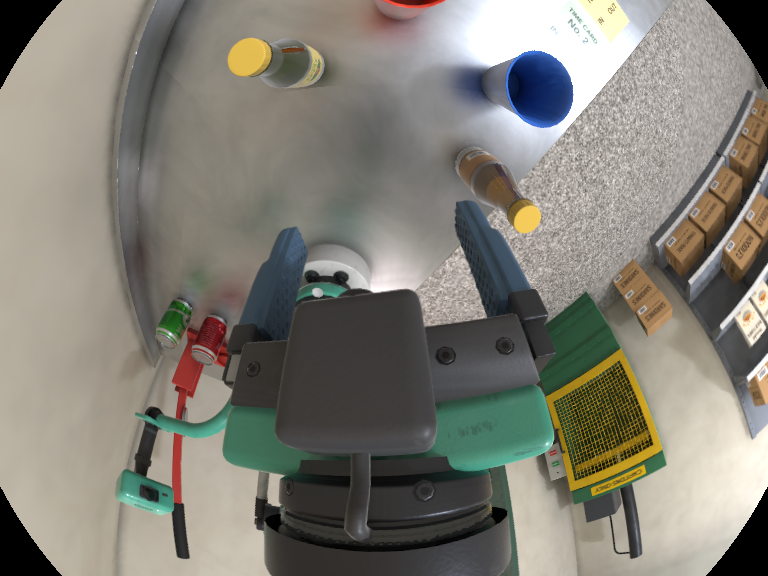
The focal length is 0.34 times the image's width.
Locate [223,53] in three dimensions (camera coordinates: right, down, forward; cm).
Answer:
(-20.9, -30.6, 19.3)

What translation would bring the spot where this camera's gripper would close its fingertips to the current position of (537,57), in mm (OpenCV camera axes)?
(160, -206, 33)

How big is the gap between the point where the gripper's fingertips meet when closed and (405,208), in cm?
27.4

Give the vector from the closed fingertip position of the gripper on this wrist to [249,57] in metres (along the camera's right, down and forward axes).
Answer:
(-0.086, -0.123, -0.016)

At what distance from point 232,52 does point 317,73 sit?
136mm

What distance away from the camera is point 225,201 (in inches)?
13.78

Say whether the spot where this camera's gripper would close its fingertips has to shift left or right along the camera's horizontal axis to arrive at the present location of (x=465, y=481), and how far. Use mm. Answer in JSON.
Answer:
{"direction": "right", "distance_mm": 18}

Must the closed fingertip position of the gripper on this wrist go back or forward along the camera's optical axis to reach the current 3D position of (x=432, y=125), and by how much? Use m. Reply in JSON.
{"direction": "forward", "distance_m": 0.168}

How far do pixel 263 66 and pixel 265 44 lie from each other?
0.017m

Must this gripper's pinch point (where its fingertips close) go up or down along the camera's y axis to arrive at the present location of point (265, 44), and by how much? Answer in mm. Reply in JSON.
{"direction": "up", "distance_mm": 135}

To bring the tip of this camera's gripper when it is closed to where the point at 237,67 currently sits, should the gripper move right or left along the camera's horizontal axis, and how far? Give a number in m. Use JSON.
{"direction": "left", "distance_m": 0.096}

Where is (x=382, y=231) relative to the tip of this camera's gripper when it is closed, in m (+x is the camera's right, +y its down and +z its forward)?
(0.001, -0.060, 0.283)

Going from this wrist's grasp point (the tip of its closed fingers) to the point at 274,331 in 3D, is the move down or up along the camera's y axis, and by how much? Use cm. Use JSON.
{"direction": "down", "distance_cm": 4.6}

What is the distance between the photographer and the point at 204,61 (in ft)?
0.633

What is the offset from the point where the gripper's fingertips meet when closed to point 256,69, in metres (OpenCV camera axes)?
(-0.082, -0.116, -0.009)

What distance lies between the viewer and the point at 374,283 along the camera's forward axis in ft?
1.591

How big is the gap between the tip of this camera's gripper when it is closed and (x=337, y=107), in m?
0.254

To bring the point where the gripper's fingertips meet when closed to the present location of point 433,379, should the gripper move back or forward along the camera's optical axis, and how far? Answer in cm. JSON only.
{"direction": "back", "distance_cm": 7.1}

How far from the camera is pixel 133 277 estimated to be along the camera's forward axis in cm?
39.5
